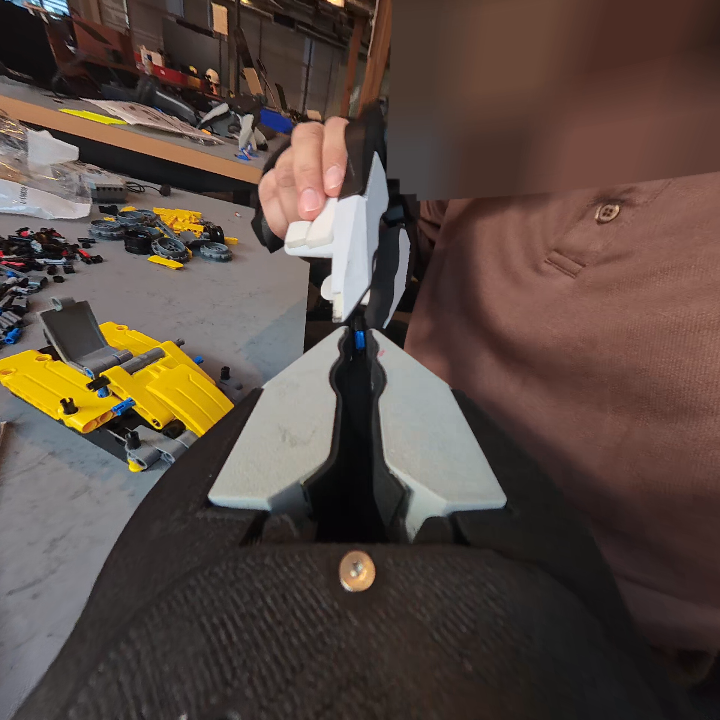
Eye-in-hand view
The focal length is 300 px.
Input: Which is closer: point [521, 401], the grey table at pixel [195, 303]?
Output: Point [521, 401].
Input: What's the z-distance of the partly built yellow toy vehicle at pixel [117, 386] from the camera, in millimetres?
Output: 152 mm.
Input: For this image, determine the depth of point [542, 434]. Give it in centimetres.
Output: 20 cm.
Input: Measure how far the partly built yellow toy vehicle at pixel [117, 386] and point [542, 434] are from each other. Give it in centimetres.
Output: 25 cm.
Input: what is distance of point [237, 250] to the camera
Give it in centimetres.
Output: 47 cm.
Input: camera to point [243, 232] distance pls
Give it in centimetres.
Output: 54 cm.
